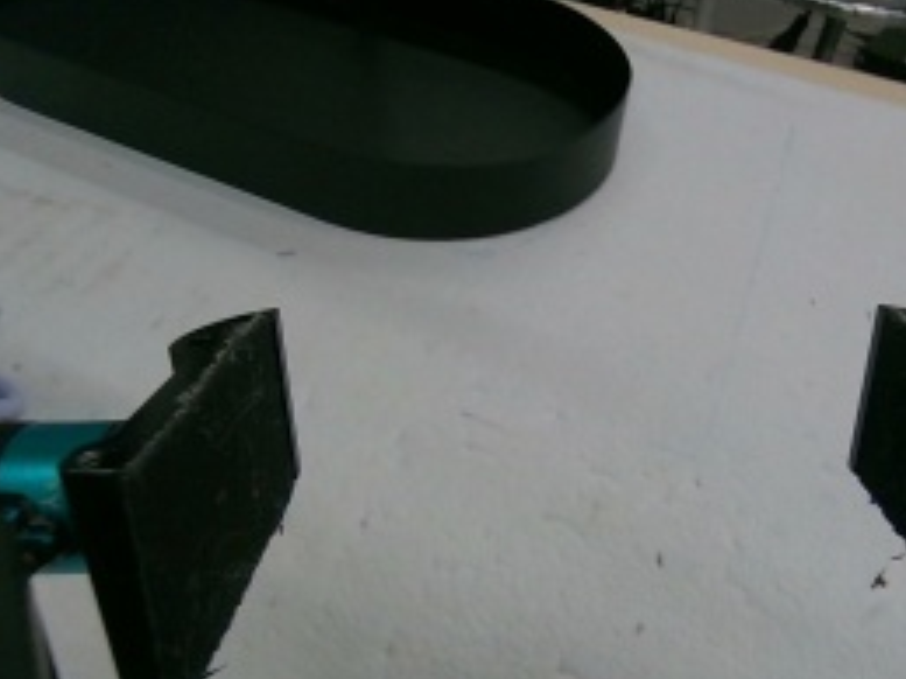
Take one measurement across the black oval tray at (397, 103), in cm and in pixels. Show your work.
Real size: about 23.3 cm
Opposite edges: (26, 106), (620, 106)
Size in pixels = 620 - 26 = 594 px
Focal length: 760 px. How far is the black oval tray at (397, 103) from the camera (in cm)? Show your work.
Distance from the camera = focal length * real size / size in pixels = 760 * 23.3 / 594 = 29.8 cm
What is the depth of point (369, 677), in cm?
16.1
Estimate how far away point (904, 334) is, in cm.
9.9
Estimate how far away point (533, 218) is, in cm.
26.8
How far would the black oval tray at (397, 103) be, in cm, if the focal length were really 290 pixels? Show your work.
Distance from the camera = focal length * real size / size in pixels = 290 * 23.3 / 594 = 11.4 cm
